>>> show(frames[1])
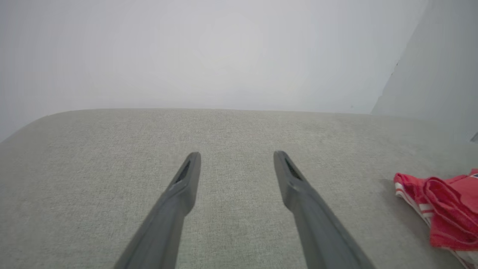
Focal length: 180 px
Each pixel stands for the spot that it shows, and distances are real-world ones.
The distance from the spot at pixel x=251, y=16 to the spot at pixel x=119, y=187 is 468 millimetres.
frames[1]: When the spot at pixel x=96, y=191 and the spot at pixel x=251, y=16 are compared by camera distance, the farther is the spot at pixel x=251, y=16.
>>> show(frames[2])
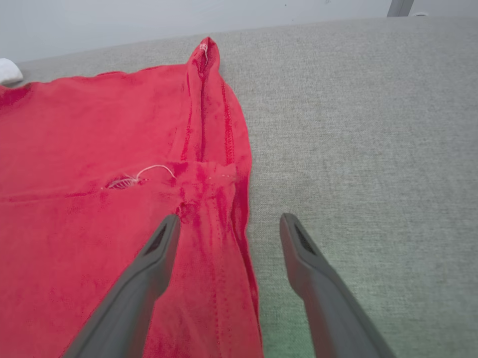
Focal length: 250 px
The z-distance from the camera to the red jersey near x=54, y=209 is 152 millimetres.
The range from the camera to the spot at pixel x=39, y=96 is 218 millimetres.
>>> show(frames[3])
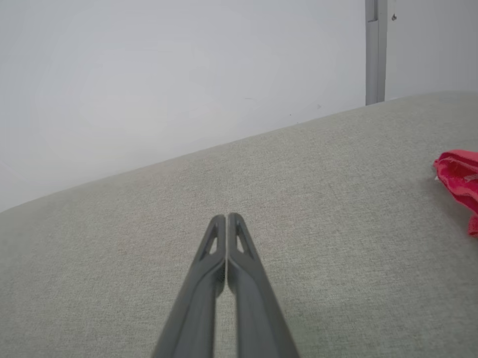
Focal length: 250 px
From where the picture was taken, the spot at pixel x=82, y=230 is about 334 millimetres away.
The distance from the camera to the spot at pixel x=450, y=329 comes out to 154 millimetres.
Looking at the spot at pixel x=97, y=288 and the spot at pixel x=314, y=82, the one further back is the spot at pixel x=314, y=82.
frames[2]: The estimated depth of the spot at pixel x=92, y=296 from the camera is 127 millimetres.
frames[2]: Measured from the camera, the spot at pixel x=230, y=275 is 126 millimetres away.
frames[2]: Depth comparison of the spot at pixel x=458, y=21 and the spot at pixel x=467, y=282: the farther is the spot at pixel x=458, y=21.
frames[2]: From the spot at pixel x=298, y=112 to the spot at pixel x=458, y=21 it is 234 millimetres.
